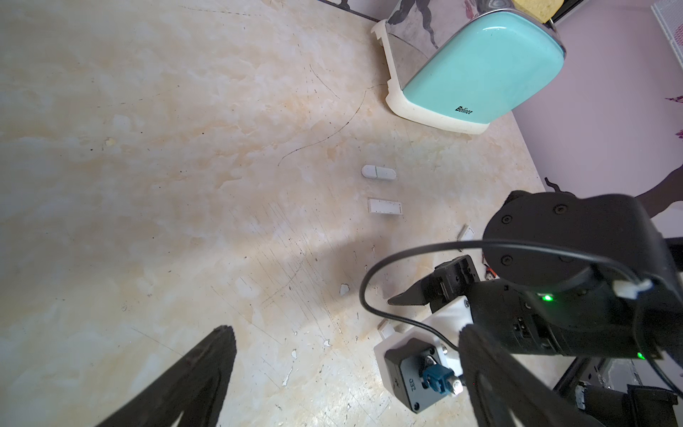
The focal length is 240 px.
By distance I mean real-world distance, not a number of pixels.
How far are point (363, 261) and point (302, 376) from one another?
0.431 ft

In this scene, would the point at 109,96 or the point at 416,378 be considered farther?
the point at 109,96

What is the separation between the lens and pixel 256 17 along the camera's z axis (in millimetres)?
331

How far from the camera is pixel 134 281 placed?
7.62 inches

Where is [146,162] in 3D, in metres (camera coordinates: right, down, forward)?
(-0.183, -0.037, 0.221)

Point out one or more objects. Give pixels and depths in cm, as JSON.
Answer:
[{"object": "white rectangular usb drive", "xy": [384, 206], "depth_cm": 34.0}, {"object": "white rounded usb drive", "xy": [378, 173], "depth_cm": 35.1}]

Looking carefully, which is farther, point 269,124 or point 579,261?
point 269,124

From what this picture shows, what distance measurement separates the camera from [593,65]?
57.2 centimetres

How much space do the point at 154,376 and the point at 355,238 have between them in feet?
0.723

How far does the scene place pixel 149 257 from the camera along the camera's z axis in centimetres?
20.2

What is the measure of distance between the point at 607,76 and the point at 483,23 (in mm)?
525

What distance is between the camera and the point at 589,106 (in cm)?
59.0

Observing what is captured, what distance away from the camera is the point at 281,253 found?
0.257 m

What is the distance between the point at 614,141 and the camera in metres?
0.569

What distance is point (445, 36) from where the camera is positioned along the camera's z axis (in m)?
0.326

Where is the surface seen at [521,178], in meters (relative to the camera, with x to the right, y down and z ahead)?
(0.441, -0.062, 0.593)

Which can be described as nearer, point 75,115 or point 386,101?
point 75,115

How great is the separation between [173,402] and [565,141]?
0.884m
